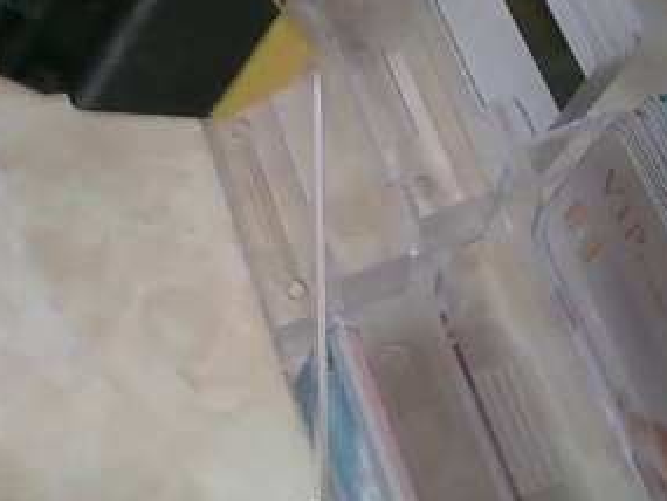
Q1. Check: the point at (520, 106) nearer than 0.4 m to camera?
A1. yes

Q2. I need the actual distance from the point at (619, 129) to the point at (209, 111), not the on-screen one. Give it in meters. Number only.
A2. 0.118

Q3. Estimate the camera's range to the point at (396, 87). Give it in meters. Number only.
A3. 0.312

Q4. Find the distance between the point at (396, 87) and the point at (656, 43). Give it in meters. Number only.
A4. 0.086

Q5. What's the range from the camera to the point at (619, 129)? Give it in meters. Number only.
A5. 0.171

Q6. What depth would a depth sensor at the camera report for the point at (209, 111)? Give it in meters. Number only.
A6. 0.249

